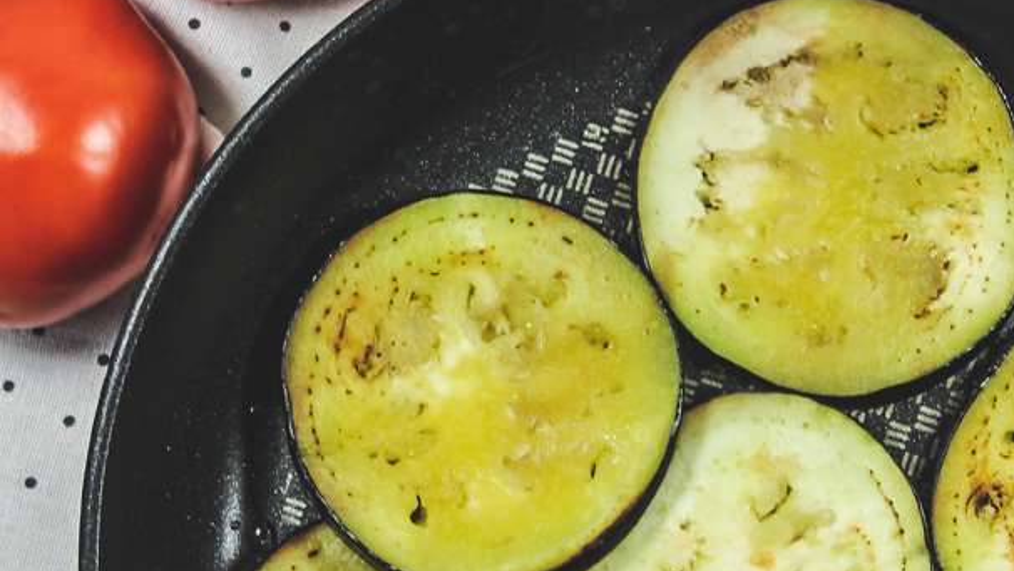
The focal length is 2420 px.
Am I right that the eggplant slice located at (832, 195) is wider than 2 inches?
Answer: Yes
What's the camera's distance to the eggplant slice located at (832, 195) in inches?
Answer: 19.0 inches
